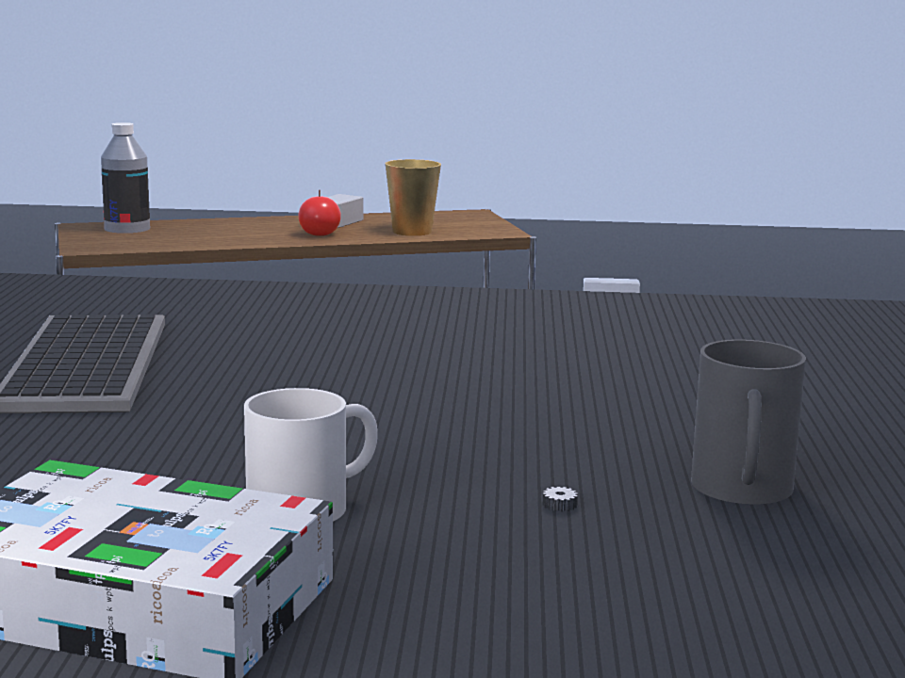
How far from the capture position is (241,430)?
49.75 inches

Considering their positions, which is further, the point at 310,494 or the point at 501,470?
the point at 501,470

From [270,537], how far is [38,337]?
0.686 metres

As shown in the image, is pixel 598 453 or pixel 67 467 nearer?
pixel 67 467

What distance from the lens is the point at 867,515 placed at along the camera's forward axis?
3.625 feet

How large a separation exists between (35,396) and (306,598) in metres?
0.486

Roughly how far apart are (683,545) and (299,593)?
0.302m

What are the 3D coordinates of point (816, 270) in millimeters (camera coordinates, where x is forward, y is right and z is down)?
(4744, 1245, -234)

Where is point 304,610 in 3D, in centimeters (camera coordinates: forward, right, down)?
(93.0, -10.0, 18.2)

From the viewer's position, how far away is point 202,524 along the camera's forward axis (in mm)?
918

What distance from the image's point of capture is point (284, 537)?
900 millimetres

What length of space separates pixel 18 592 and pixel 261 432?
0.234 meters

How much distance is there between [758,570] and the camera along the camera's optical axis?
1005 millimetres

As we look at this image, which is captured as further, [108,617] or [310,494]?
[310,494]

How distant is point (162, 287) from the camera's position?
176.5 cm

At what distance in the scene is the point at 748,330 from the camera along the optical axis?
5.326ft

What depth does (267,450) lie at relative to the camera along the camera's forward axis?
3.428 ft
